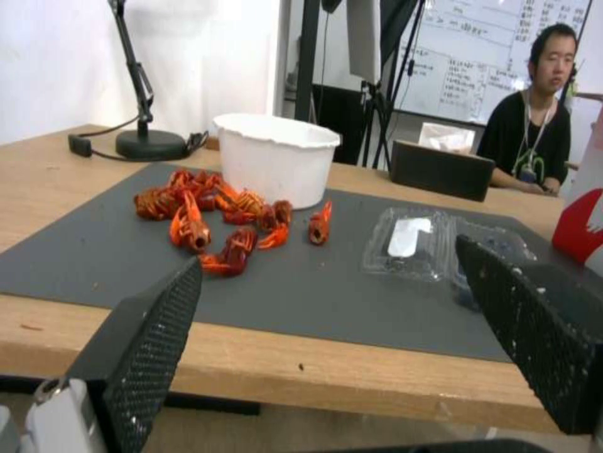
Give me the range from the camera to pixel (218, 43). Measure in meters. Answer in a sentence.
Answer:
The estimated depth of pixel (218, 43) from the camera is 0.743 metres.
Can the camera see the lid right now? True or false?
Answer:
true
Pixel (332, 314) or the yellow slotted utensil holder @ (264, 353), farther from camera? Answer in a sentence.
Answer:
I can't see the yellow slotted utensil holder here.
